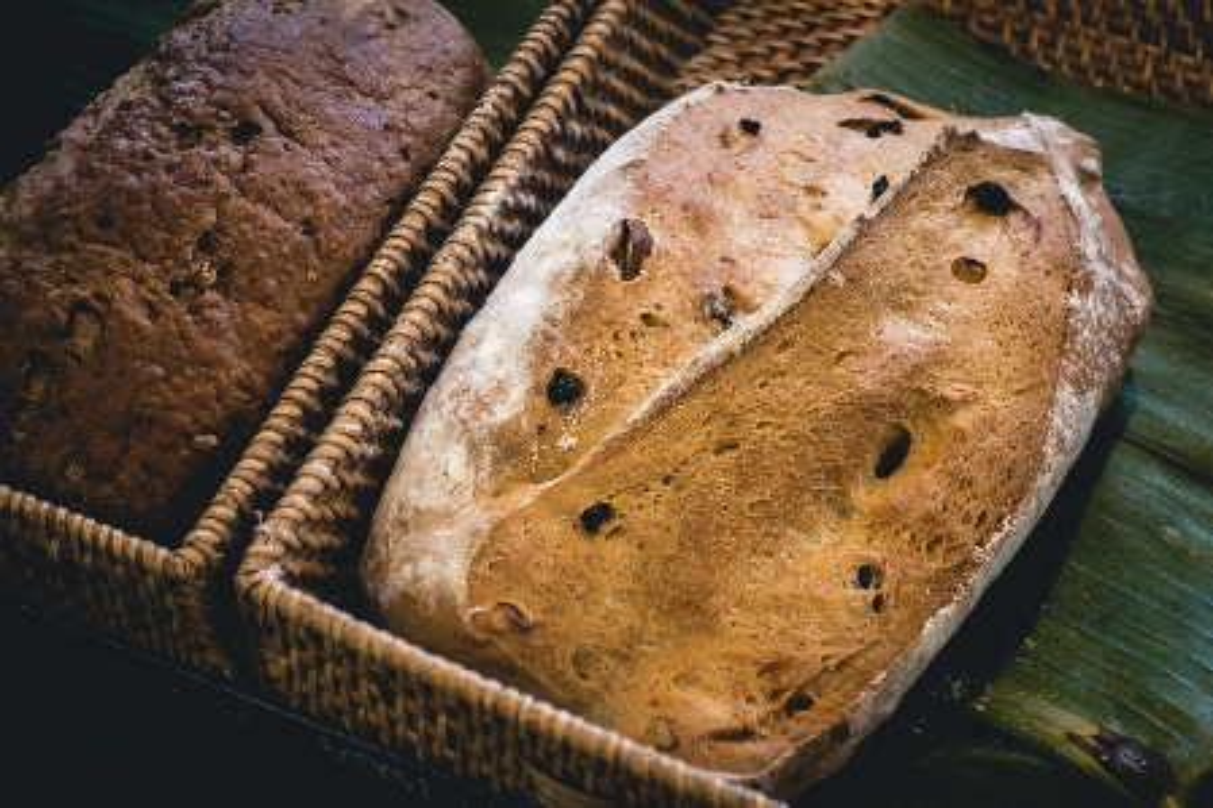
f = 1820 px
Give the depth of the bread loaf seen at (760, 420) relative to the camera.
(a) 48.3cm
(b) 174.7cm
(c) 91.8cm
a
For this image, determine the depth of the spot at (860, 674).
(a) 46.5cm
(b) 99.7cm
(c) 21.7cm
(d) 213.4cm
a
Based on this photo, what's the distance between the bread loaf seen at (760, 420) and the spot at (344, 349)?
(a) 5.9cm
(b) 58.8cm
(c) 12.6cm
(d) 27.3cm
c
From the camera, how far is the spot at (344, 349)?
(a) 115.4cm
(b) 52.6cm
(c) 24.0cm
b
depth of the spot at (217, 255)
(a) 91.3cm
(b) 52.8cm
(c) 30.5cm
(d) 157.7cm
b
